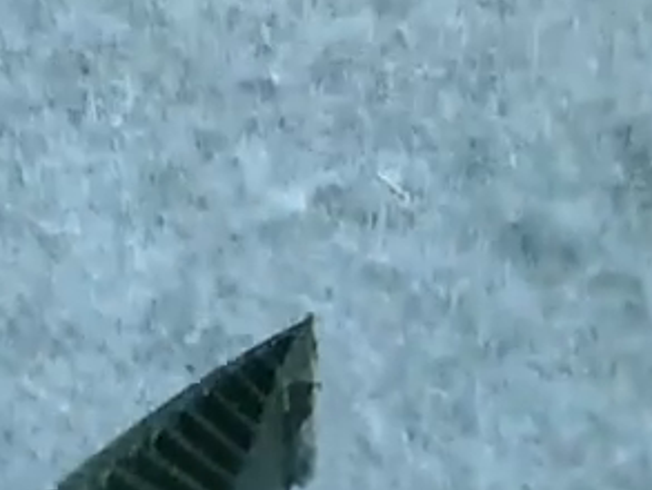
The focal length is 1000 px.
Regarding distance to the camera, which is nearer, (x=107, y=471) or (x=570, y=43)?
(x=107, y=471)

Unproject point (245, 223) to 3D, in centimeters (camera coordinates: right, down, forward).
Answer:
(-1.2, -0.3, 15.2)

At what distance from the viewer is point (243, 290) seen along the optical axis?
0.492 ft

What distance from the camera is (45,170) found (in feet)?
0.518

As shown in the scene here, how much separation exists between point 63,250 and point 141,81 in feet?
0.095

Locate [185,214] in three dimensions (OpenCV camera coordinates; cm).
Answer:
(-2.1, -0.5, 15.3)

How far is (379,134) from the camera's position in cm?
15.1

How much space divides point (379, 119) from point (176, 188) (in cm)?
3.3

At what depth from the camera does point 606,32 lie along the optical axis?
0.149m

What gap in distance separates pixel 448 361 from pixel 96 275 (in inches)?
2.15

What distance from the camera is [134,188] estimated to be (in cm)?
15.5

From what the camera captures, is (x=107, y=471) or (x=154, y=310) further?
(x=154, y=310)

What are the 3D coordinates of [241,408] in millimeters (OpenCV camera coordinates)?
(-10, 19, 117)

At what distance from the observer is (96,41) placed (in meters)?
0.160

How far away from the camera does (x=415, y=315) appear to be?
0.479 feet

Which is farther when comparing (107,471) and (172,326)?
(172,326)

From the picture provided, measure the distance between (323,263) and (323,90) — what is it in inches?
1.06

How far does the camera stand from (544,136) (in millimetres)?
148

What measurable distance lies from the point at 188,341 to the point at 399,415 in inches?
1.30

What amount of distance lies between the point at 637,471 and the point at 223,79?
0.083 metres

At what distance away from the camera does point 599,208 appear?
5.70 inches
